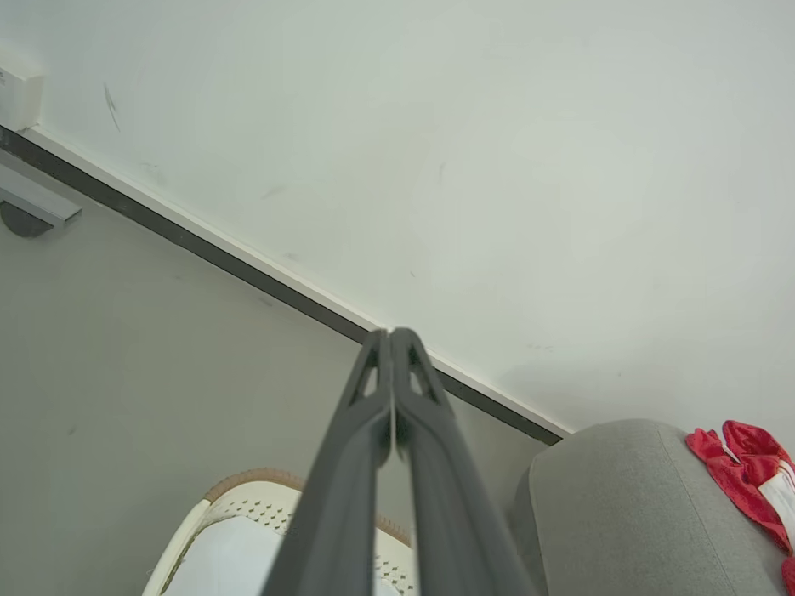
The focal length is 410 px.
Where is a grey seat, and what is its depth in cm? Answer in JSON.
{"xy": [628, 522], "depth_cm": 51.7}
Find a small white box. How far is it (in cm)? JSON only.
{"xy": [8, 78], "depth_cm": 54.8}
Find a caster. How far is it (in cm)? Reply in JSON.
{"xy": [24, 224], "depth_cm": 56.6}
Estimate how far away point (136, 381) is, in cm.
54.7
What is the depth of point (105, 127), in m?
0.624
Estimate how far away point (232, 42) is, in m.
0.544
